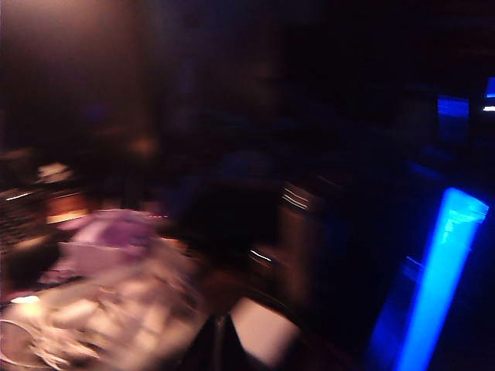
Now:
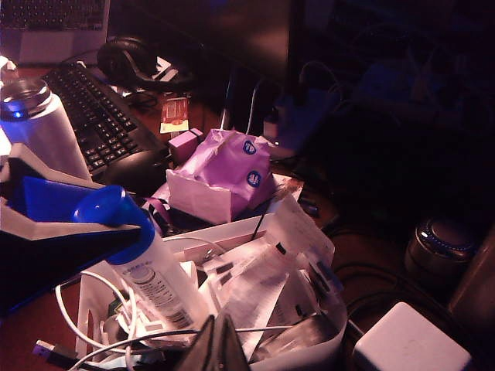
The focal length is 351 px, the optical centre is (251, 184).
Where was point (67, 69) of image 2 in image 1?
out of view
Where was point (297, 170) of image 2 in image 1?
[177, 233]
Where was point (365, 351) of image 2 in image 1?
hidden
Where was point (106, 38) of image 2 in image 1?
out of view
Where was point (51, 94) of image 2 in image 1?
out of view
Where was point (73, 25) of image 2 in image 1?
out of view
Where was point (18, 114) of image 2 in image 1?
out of view
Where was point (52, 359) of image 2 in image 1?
out of view
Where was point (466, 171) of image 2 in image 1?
hidden
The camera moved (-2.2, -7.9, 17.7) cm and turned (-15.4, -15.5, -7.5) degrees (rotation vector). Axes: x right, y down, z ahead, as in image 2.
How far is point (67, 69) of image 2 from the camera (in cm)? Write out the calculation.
In image 1: out of view, so can't triangulate
Depth: about 80.0 cm
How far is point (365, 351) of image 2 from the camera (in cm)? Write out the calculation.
In image 1: hidden, so can't triangulate
Depth: about 33.2 cm
